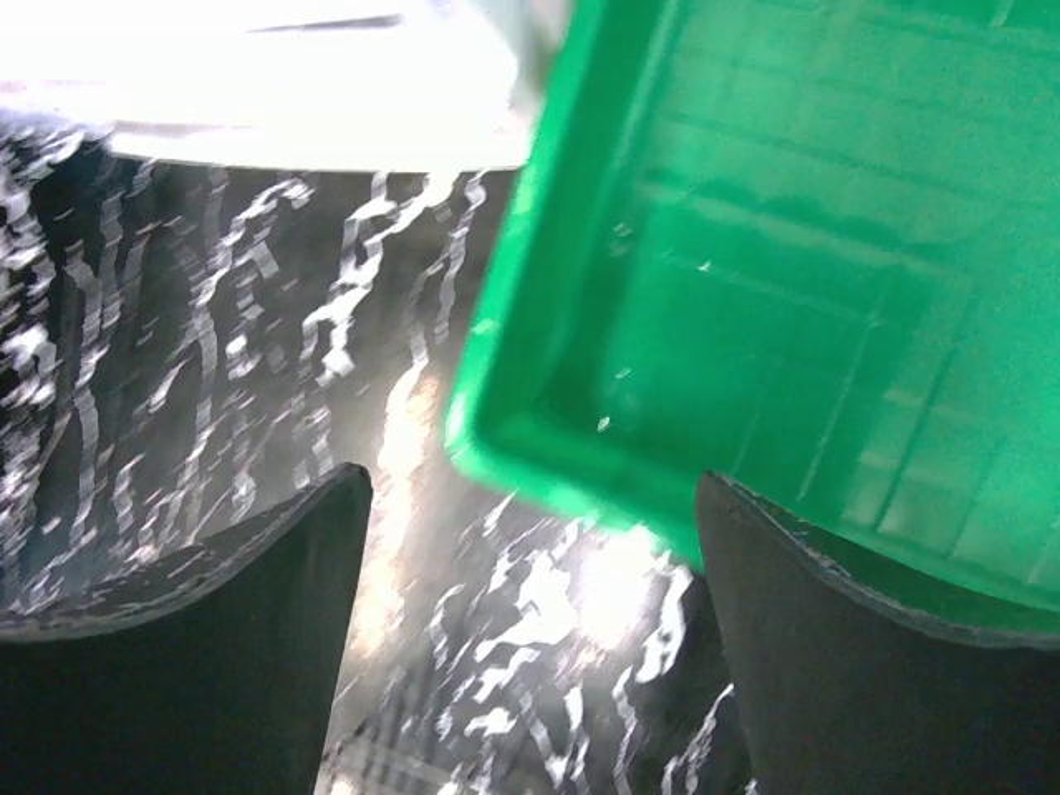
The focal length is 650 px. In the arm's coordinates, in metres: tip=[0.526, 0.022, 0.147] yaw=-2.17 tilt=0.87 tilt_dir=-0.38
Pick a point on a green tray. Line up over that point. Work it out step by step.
Green tray: at (774, 274)
Where the gripper would land: (609, 443)
Offset right in the picture ≈ 0.064 m
Offset up in the picture ≈ 0.067 m
Picture right, in the arm's axes = (cos(yaw), sin(yaw)) = (cos(-2.17), sin(-2.17)) = (-0.564, -0.826)
Picture up, in the arm's axes = (-sin(yaw), cos(yaw)) = (0.826, -0.564)
Move = offset right * picture right + offset up * picture up = 0.064 * (-0.564, -0.826) + 0.067 * (0.826, -0.564) = (0.019, -0.091) m
Goal = tip + move = (0.526, 0.022) + (0.019, -0.091) = (0.545, -0.069) m
Length of the move = sqrt(0.019^2 + (-0.091)^2) = 0.093 m
Already lined up (within 0.02 m)? 0.093 >= 0.02, so no
